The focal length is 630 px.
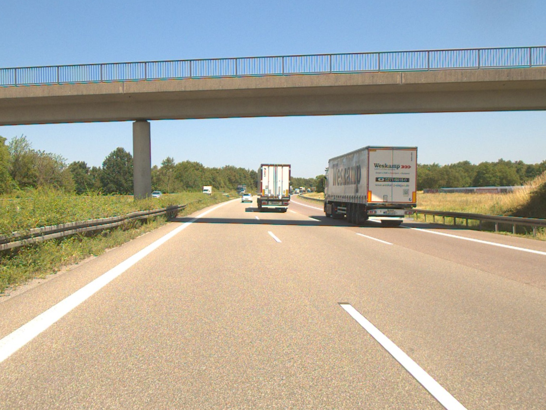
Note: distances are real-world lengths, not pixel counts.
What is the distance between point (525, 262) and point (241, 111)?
21.0m

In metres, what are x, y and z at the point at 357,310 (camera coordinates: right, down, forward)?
(1.13, 1.34, 8.60)

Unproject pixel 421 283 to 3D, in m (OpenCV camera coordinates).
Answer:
(2.68, 1.34, 11.61)

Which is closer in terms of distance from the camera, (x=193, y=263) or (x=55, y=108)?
(x=193, y=263)

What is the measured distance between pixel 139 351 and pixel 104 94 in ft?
93.4

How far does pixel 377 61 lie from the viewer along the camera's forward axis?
3161 cm

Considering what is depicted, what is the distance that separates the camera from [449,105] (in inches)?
1314

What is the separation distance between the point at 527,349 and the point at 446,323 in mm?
1342

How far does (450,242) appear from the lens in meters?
21.6

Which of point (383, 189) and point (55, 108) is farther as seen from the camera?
point (55, 108)

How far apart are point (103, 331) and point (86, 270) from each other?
5551 millimetres

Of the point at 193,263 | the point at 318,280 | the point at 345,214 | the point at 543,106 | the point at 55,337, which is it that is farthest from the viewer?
the point at 345,214

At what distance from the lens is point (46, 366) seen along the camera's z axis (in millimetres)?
5467

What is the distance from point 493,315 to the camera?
8.45 m

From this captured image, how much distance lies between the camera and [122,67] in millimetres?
32756

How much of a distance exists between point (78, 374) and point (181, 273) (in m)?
6.71

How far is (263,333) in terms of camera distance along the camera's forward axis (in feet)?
23.2

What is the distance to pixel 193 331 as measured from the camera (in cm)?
706

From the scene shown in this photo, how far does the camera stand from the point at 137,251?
54.6 feet

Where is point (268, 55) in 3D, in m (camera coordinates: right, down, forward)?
(-0.25, -7.21, 32.08)

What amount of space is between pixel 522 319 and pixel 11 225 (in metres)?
8.66

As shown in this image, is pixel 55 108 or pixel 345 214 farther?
pixel 345 214

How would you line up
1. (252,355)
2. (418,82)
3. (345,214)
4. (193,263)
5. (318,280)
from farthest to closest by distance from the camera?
1. (345,214)
2. (418,82)
3. (193,263)
4. (318,280)
5. (252,355)
